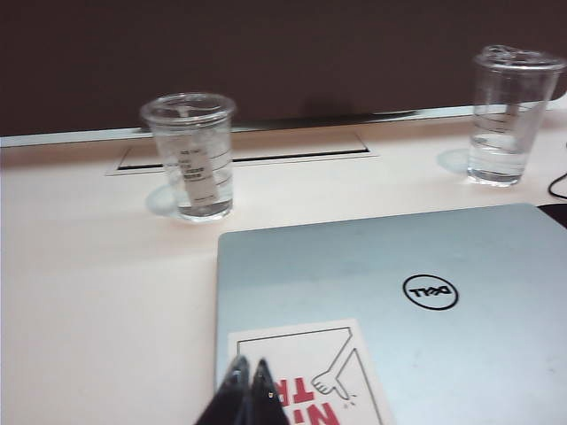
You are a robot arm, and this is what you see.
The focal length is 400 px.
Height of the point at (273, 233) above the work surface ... 2 cm
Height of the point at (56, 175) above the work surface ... 0 cm
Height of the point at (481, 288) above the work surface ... 2 cm
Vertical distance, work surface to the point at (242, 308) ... 2 cm
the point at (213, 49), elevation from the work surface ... 14 cm
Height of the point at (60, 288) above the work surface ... 0 cm
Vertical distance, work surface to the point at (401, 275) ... 2 cm
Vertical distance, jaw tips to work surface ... 15 cm
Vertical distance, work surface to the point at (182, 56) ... 13 cm
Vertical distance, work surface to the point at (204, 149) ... 9 cm
